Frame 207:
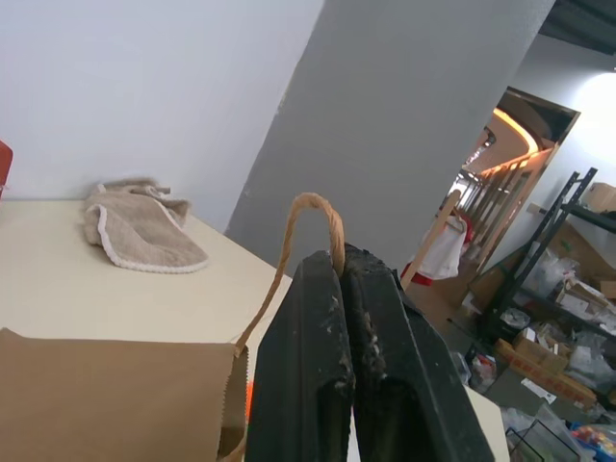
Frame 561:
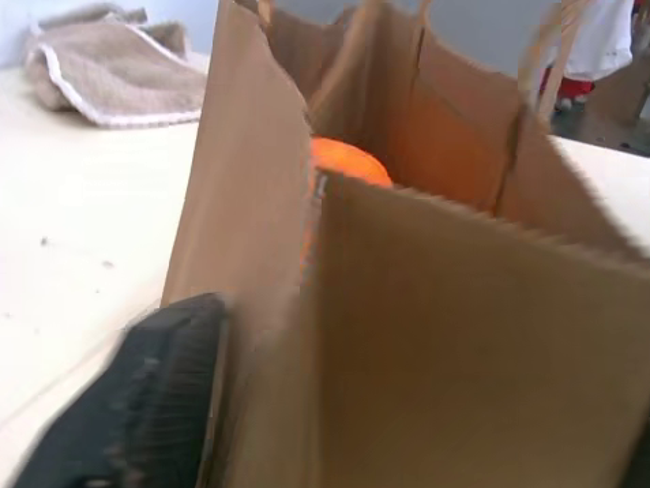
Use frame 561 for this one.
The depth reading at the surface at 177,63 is fifty-nine centimetres.
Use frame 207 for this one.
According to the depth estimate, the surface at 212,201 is ninety-seven centimetres from the camera.
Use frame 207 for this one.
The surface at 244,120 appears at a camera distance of ninety-one centimetres.
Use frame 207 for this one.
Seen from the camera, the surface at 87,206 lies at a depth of fifty-nine centimetres.
